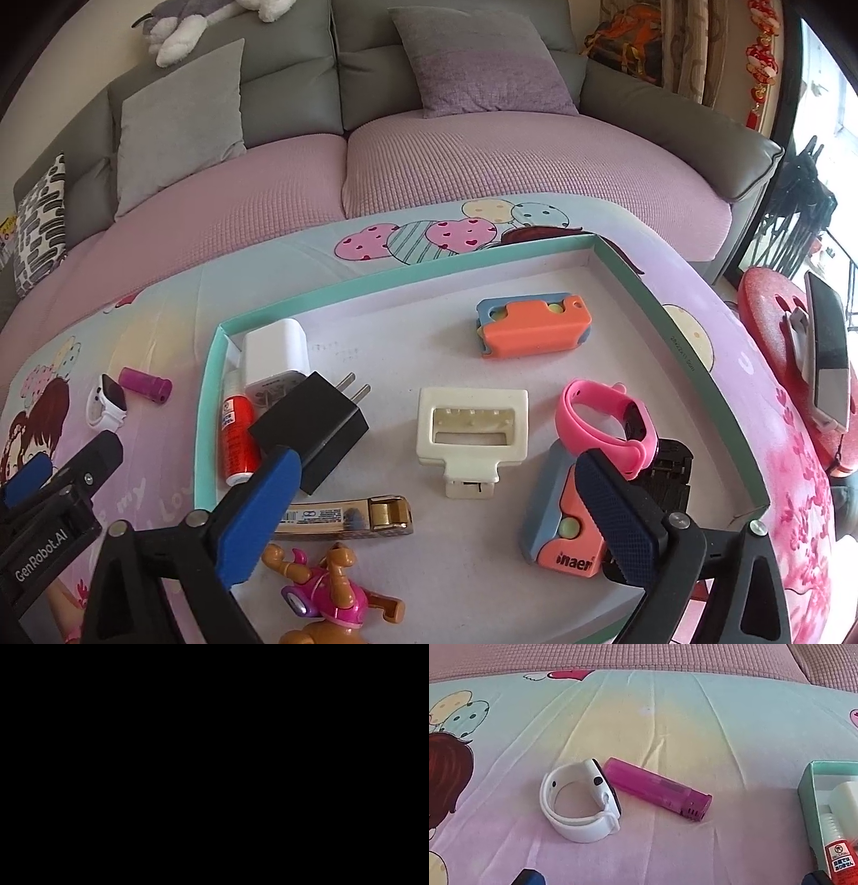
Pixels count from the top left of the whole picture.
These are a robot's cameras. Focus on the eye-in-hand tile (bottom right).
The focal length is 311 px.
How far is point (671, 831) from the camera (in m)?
0.20
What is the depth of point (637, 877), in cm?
18.0
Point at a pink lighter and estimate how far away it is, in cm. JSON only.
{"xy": [657, 792], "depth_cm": 21.0}
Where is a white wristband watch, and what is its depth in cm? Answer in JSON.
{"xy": [581, 801], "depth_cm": 21.2}
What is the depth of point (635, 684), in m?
0.30
